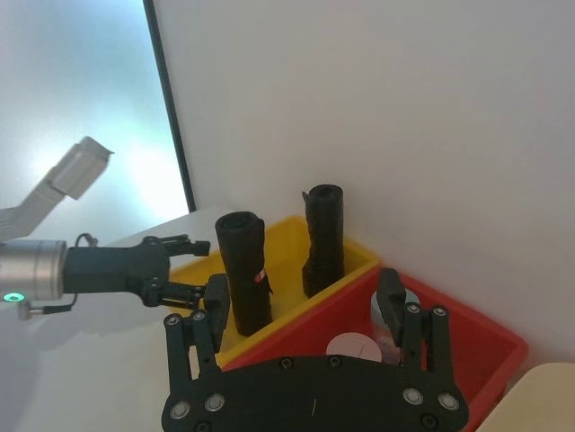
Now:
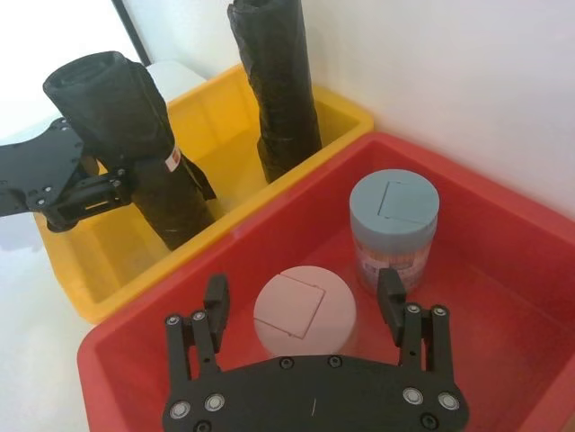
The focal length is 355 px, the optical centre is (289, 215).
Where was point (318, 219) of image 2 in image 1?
[346, 317]
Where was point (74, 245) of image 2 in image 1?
hidden
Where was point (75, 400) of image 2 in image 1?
out of view
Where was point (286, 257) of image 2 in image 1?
[326, 341]
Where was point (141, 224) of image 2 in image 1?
hidden
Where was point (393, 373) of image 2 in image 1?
on the gripper
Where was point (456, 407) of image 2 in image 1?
on the gripper
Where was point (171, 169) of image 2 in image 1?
[257, 280]
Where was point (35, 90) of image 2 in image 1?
[104, 215]
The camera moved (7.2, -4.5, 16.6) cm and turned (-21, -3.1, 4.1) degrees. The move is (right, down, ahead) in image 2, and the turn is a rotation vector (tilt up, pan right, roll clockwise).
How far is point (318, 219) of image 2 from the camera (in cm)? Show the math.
Match in image 1: (346, 317)
Lens distortion: small
Without the rotation = (346, 317) rotated by (21, 3.1, -4.1) degrees = (366, 180)
Shift in x = 366 - 318 = 48 px
Pixels from centre = 366 - 289 = 77 px
Depth = (focal length * move right - pixels from centre * move ahead) / shift = (355 * 7.2 - 77 * 16.6) / 48 = (2556 - 1278.2) / 48 = 1277.8 / 48 = 26.6 cm
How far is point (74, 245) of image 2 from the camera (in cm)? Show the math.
Match in image 1: hidden, so can't triangulate
Depth by eye: about 24.6 cm
